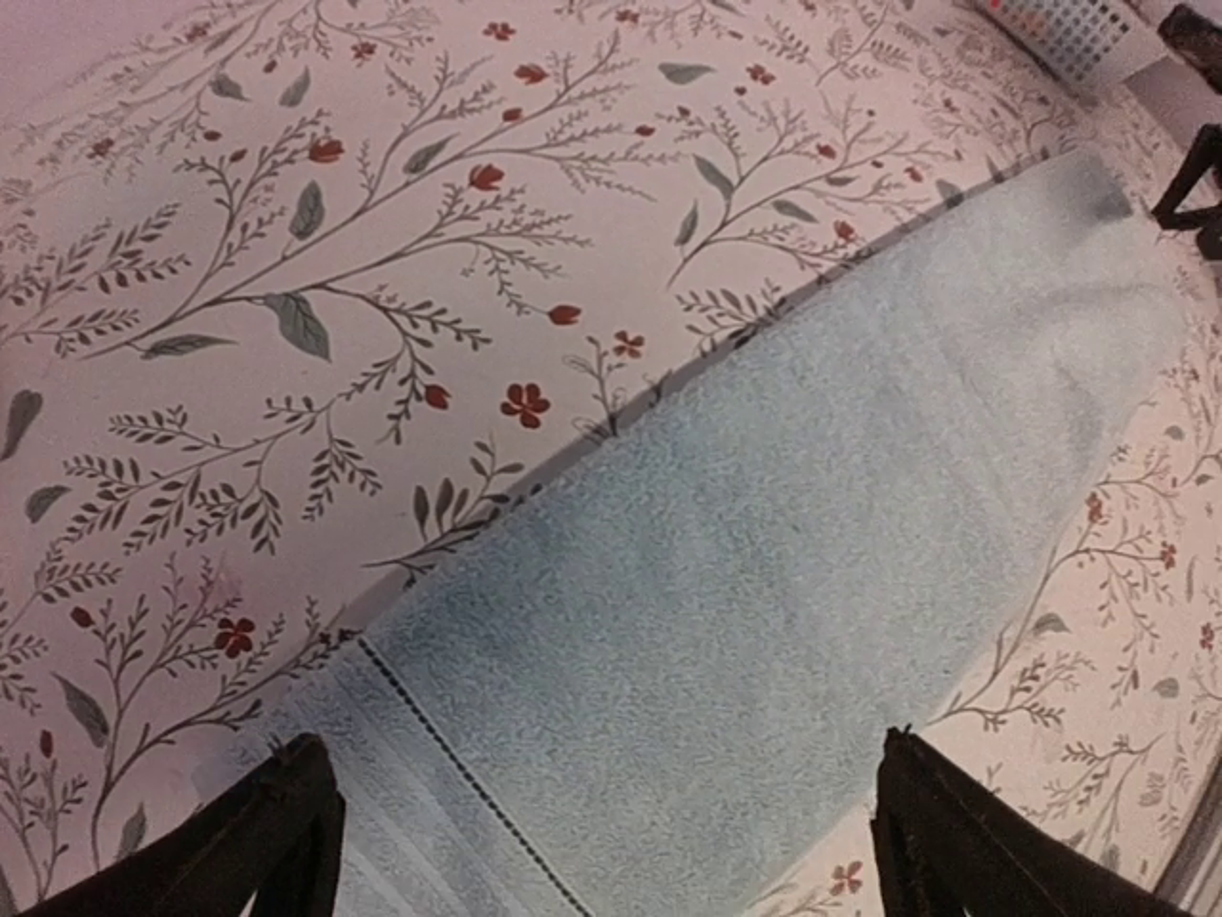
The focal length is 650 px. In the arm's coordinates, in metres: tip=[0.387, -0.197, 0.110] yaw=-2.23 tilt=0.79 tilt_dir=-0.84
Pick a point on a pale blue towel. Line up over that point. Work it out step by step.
Pale blue towel: at (617, 711)
Going straight down, the gripper lands at: (546, 722)
Error right in the image ≈ 0.024 m
Error up in the image ≈ 0.003 m
Image right, in the arm's axes = (cos(yaw), sin(yaw)) = (cos(-2.23), sin(-2.23)) = (-0.612, -0.790)
Image up, in the arm's axes = (-sin(yaw), cos(yaw)) = (0.790, -0.612)
Move = error right × image right + error up × image up = 0.024 × (-0.612, -0.790) + 0.003 × (0.790, -0.612) = (-0.012, -0.021) m
Target = tip + move = (0.387, -0.197) + (-0.012, -0.021) = (0.375, -0.218) m
Distance to move = √((-0.012)² + (-0.021)²) = 0.024 m
Already lined up (within 0.02 m)? 0.024 ≥ 0.02, so no
